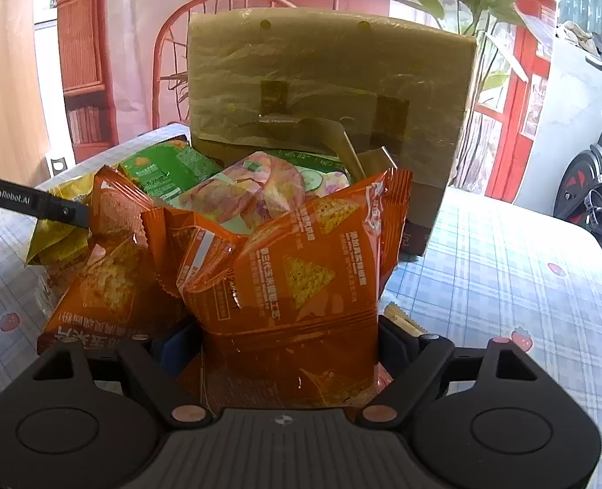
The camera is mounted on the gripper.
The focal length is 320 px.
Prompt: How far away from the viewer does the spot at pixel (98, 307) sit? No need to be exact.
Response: 123 mm

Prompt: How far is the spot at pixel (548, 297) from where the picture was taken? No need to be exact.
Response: 273 mm

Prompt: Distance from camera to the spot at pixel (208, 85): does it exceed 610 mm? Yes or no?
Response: no

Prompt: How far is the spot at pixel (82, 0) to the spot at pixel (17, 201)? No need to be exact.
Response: 767 mm

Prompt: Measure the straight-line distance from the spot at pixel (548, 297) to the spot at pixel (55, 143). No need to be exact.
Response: 1482 mm

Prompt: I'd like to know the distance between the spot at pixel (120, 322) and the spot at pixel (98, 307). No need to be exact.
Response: 12 mm

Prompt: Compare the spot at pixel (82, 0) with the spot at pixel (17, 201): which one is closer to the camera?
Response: the spot at pixel (17, 201)

